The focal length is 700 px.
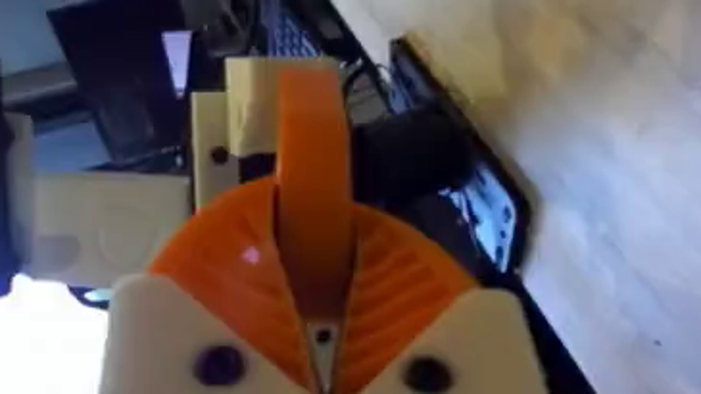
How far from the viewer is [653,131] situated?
30.3cm

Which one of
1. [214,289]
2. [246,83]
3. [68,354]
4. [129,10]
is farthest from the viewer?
[68,354]

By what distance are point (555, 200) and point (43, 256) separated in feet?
0.903

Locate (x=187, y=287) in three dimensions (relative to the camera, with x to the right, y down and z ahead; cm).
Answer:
(-3.8, 2.1, 16.1)

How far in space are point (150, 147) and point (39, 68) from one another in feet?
3.729

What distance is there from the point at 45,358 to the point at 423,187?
2428 mm

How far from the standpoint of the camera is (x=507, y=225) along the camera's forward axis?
445 millimetres

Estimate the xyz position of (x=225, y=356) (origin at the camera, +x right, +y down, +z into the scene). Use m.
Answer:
(-0.026, 0.033, 0.145)

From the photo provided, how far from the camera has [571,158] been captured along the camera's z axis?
37.1 cm

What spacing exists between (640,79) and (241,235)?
20.5 centimetres

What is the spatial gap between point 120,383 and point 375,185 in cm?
35.4

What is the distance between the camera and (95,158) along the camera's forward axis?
9.606 feet

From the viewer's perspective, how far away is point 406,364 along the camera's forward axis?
14.7 centimetres

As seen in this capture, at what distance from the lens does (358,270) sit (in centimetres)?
17.4

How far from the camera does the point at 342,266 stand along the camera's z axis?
17.9 centimetres

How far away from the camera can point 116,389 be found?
0.130 m

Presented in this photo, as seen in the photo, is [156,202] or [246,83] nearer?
[246,83]

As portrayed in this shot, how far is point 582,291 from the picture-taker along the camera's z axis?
401 millimetres

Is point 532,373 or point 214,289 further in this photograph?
point 214,289

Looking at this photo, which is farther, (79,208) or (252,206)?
(79,208)

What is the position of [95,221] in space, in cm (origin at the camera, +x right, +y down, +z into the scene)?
(-12.7, 1.2, 34.4)

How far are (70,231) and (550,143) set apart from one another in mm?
255

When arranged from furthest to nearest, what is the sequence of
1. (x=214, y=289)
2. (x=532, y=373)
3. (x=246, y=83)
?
(x=246, y=83) → (x=214, y=289) → (x=532, y=373)
